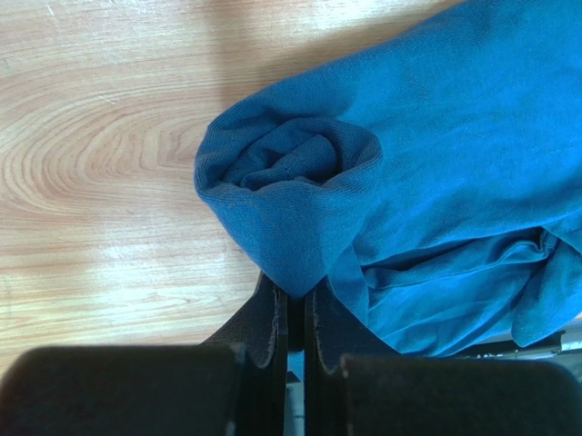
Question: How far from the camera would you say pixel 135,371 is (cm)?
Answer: 3.2 centimeters

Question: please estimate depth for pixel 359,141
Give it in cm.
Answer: 13.0 centimeters

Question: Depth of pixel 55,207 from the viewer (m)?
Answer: 0.156 meters

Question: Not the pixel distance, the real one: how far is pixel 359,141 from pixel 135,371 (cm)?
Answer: 11.2 centimeters

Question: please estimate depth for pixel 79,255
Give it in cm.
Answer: 17.6 centimeters

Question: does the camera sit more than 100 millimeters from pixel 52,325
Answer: Yes

